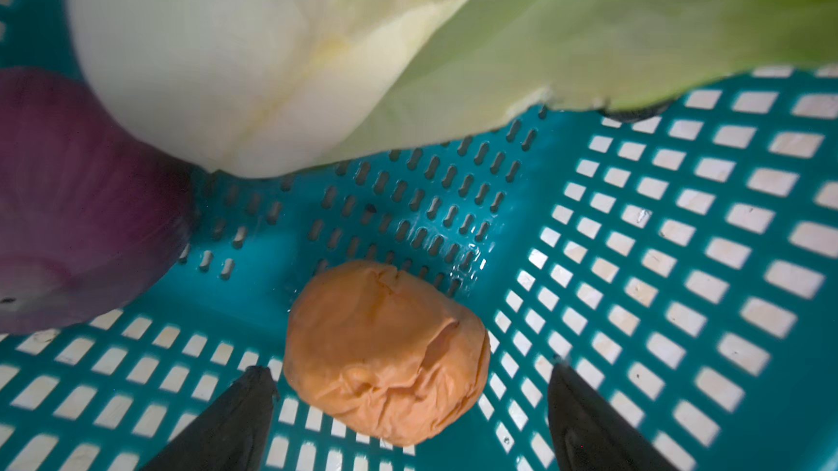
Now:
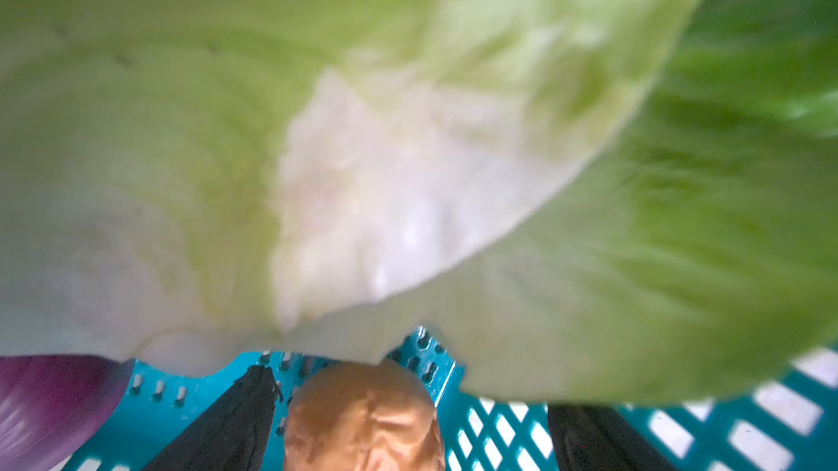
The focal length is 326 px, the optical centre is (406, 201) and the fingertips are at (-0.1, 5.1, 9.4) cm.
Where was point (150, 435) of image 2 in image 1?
[197, 302]
